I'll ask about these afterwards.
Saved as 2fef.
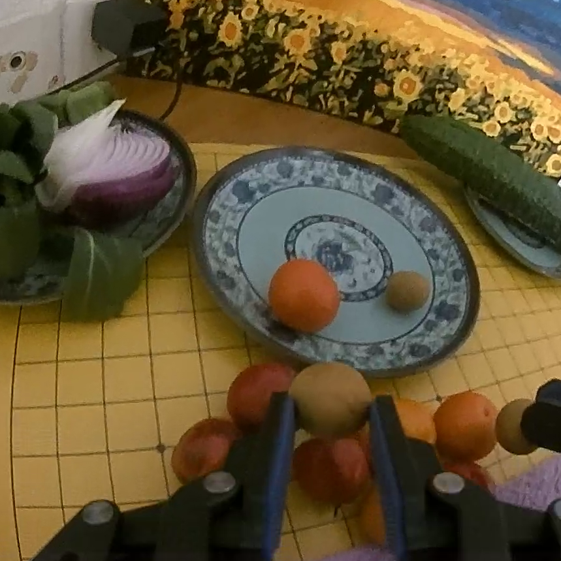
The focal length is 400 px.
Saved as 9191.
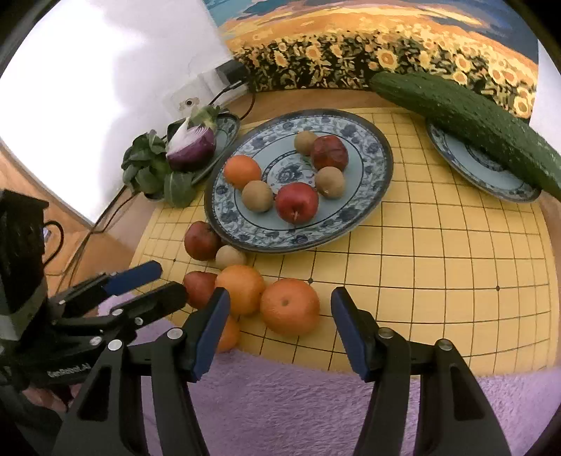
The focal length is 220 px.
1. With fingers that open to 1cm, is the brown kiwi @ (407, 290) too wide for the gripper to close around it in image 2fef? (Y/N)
Y
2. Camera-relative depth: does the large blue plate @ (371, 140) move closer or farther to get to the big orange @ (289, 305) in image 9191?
Closer
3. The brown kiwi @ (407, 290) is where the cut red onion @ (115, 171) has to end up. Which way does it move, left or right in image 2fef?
Right
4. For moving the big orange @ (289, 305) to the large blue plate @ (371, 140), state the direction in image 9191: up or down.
Up
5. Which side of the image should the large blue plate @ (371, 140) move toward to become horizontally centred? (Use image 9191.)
Left
